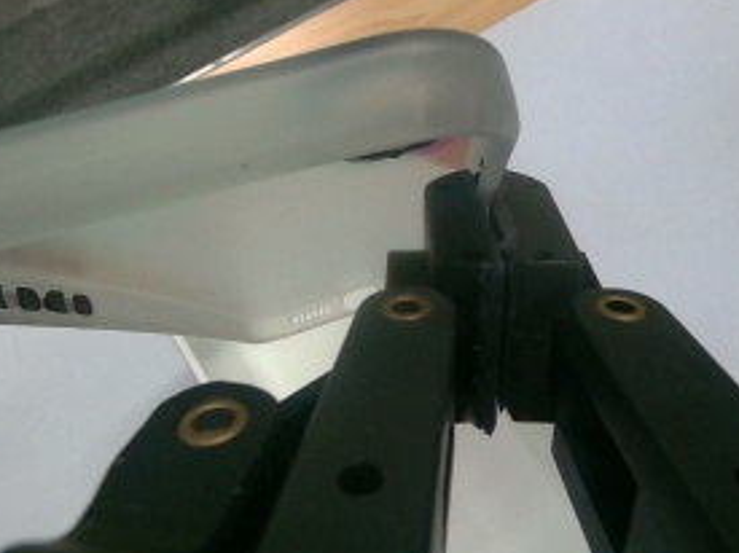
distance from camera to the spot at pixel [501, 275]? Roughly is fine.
87 mm
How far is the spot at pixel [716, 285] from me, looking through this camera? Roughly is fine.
281 mm
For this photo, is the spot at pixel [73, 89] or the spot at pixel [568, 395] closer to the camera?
The spot at pixel [568, 395]
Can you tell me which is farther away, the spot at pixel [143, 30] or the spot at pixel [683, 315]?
The spot at pixel [143, 30]
